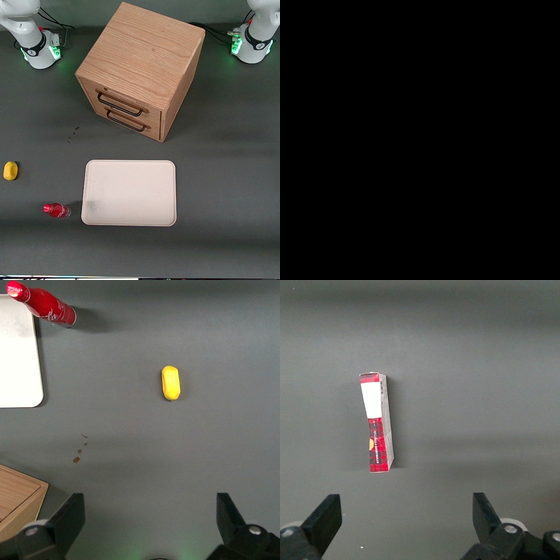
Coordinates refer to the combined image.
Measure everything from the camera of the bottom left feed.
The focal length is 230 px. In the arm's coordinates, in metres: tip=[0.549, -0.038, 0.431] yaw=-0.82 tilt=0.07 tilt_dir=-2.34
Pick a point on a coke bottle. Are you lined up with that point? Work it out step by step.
Coke bottle: at (42, 304)
Going straight down, the gripper lands at: (158, 407)
Offset right in the image ≈ -0.207 m
Offset up in the image ≈ 0.216 m
Image right, in the arm's axes = (cos(yaw), sin(yaw)) = (cos(-0.82), sin(-0.82)) = (0.682, -0.731)
Image up, in the arm's axes = (-sin(yaw), cos(yaw)) = (0.731, 0.682)
Move = offset right × image right + offset up × image up = -0.207 × (0.682, -0.731) + 0.216 × (0.731, 0.682) = (0.017, 0.299) m
Goal = tip + move = (0.549, -0.038) + (0.017, 0.299) = (0.566, 0.261) m
Distance to move = √(0.017² + 0.299²) = 0.299 m
Lined up (within 0.02 m)? 0.299 ≥ 0.02, so no
